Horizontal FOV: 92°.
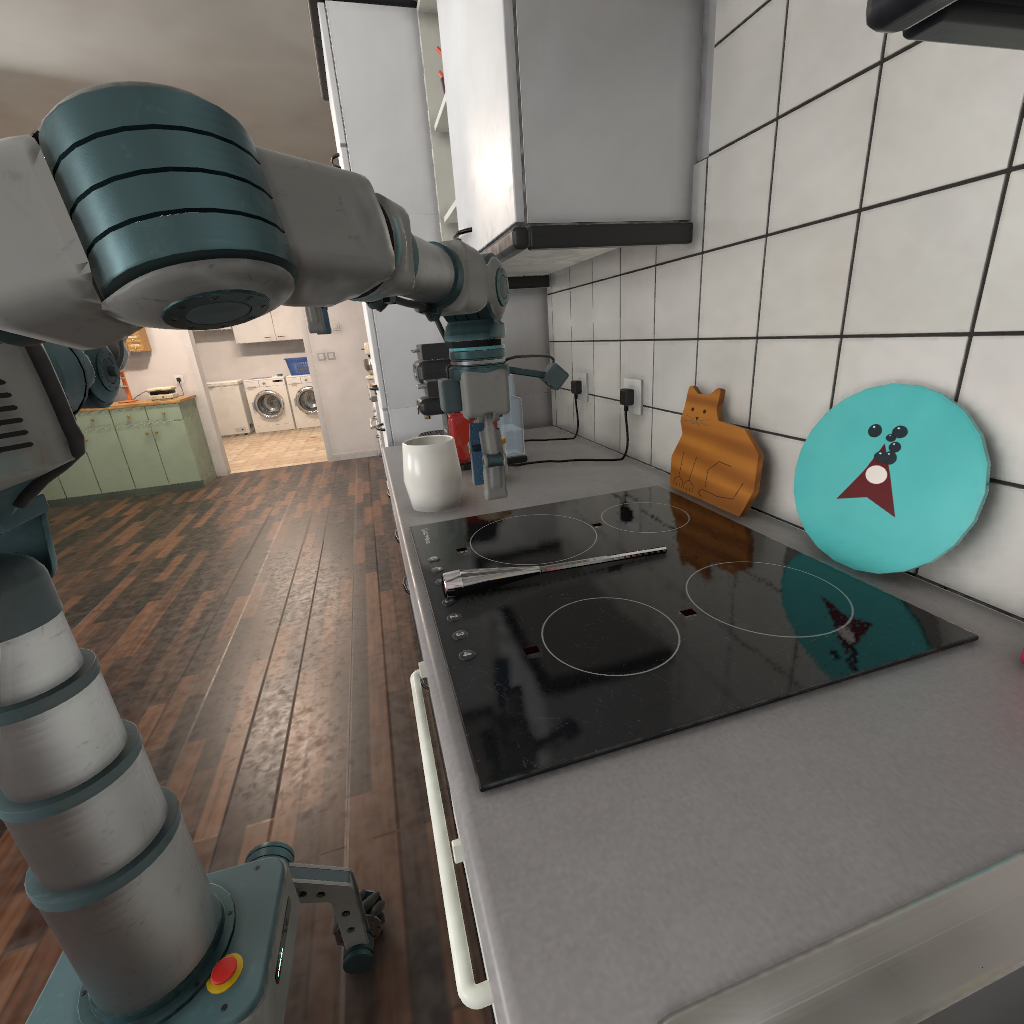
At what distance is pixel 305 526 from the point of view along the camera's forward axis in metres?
3.663

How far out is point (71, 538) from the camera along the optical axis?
378.9cm

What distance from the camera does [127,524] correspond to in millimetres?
4017

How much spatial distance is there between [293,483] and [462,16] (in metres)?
4.494

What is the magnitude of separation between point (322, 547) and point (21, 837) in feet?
9.122

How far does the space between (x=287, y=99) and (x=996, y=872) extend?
4.122 metres

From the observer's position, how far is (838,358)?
0.682 metres

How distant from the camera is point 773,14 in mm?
690

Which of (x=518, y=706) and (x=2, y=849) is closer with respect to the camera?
(x=518, y=706)

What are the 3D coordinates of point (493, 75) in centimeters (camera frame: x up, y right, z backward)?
(73.2, -3.1, -82.5)

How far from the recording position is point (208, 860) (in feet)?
4.225

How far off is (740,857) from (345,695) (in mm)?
1789

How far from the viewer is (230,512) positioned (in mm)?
4122

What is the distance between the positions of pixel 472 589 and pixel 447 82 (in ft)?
3.889

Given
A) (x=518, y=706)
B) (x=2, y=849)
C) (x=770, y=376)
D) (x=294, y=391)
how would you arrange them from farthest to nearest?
(x=294, y=391) → (x=2, y=849) → (x=770, y=376) → (x=518, y=706)

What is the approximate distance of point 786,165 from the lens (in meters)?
0.709

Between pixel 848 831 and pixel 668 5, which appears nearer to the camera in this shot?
pixel 848 831

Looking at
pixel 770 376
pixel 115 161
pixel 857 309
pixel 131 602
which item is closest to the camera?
pixel 115 161

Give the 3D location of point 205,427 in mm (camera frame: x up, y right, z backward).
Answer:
(895, -3248, -5215)

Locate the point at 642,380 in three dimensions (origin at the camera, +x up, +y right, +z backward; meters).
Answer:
(0.310, 0.308, -1.160)

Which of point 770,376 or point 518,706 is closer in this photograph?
point 518,706

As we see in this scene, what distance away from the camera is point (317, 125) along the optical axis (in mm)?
3328

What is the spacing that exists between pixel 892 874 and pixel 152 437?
577.3cm
